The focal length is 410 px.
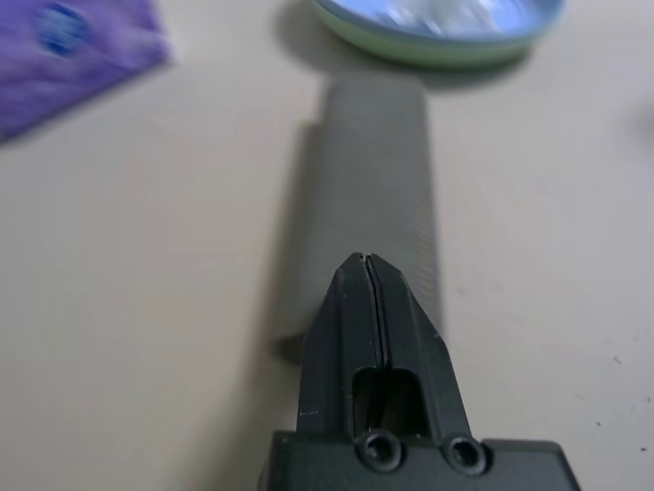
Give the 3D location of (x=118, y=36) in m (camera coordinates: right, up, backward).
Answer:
(-0.126, 0.127, -0.240)

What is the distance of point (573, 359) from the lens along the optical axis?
6.08 inches

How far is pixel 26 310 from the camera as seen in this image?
162 millimetres

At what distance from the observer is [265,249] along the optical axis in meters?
0.181

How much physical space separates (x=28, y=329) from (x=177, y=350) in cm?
6.1

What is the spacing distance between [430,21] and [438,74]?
0.037 m

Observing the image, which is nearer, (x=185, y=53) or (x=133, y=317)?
(x=133, y=317)

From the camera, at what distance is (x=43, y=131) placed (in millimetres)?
228

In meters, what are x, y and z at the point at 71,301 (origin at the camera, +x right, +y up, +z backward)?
(-0.105, -0.022, -0.165)

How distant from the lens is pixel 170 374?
148mm

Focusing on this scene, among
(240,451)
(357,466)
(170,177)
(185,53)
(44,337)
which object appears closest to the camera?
(357,466)

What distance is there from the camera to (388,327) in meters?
0.090

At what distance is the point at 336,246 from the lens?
146 mm

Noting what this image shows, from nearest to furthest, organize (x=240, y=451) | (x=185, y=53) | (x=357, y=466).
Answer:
(x=357, y=466) < (x=240, y=451) < (x=185, y=53)

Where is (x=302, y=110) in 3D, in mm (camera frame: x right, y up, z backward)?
(-15, 83, -244)

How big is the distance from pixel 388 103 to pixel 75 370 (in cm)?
17.5

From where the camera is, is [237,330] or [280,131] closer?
[237,330]

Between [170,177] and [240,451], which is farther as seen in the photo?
[170,177]

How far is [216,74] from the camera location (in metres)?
0.267

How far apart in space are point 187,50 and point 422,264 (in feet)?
0.795

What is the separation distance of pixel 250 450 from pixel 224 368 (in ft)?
0.100

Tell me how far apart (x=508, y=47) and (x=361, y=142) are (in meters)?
0.166

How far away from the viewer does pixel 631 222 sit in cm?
19.7
